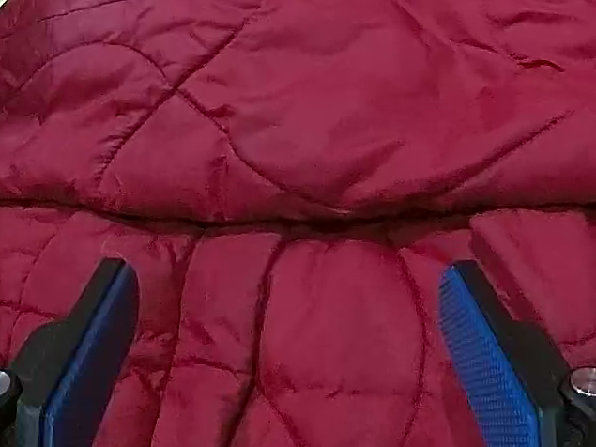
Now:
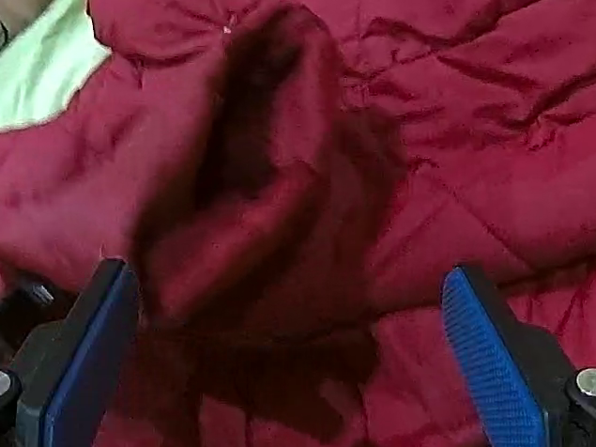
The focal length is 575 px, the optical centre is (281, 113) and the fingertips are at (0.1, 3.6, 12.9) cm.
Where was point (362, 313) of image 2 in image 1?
[455, 201]
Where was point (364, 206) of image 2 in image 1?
[471, 94]
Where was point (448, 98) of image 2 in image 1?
[581, 11]
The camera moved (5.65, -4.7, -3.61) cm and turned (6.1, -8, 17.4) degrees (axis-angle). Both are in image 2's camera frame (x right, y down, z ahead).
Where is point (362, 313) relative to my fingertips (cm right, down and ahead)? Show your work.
Match in image 1: (455, 201)
Lens distortion: small
Without the rotation = (455, 201) rotated by (-6.1, 8, -17.4) degrees = (580, 197)
Parallax in x = 580 - 362 = 218 px
Pixels from centre = 580 - 281 = 299 px
Depth = (focal length * move right - pixels from centre * move ahead) / parallax = (575 * 5.65 - 299 * (-3.61)) / 218 = (3248.75 - (-1079.39)) / 218 = 4328.14 / 218 = 19.9 cm
Right of the camera ~ 3.0 cm
Down from the camera ~ 7.3 cm
Offset = (right, down, depth) - fingertips = (3.0, 7.3, 19.9) - (0.1, 3.6, 12.9) = (2.9, 3.7, 7.0) cm
If I closed now, would that point be between the fingertips? no
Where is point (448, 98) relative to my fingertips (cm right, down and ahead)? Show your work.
Match in image 1: (581, 11)
Lens distortion: too large to triangulate
Depth by eye ~ 20.9 cm
Right of the camera = (x - centre x) * depth / focal length = (448 - 281) * 20.9 / 575 = 6.1 cm
Down from the camera = (y - centre y) * depth / focal length = (98 - 113) * 20.9 / 575 = -0.5 cm
Offset = (right, down, depth) - fingertips = (6.1, -0.5, 20.9) - (0.1, 3.6, 12.9) = (6.0, -4.1, 8.0) cm
If I closed now, would that point be between the fingertips? no
